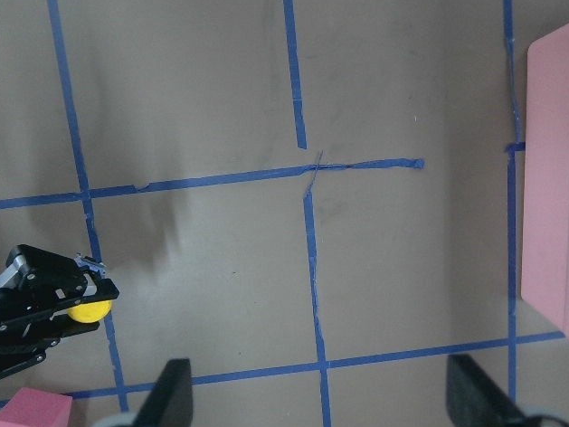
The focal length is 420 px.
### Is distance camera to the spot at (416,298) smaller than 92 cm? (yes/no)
yes

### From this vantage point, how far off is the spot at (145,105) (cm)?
approx. 44.9 cm

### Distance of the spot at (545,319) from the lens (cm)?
approx. 50.8 cm

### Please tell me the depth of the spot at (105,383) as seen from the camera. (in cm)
approx. 49.7 cm

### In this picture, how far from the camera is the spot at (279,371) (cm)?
approx. 50.4 cm

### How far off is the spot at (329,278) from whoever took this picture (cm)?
approx. 48.8 cm

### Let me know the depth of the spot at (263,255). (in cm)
approx. 48.1 cm

